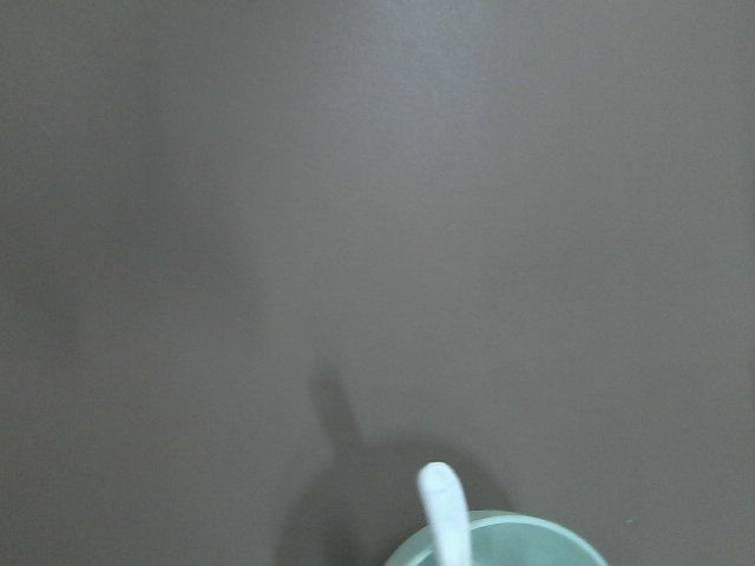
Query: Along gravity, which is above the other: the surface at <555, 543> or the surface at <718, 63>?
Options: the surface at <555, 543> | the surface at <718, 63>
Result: the surface at <555, 543>
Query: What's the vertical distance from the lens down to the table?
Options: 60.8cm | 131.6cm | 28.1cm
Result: 28.1cm
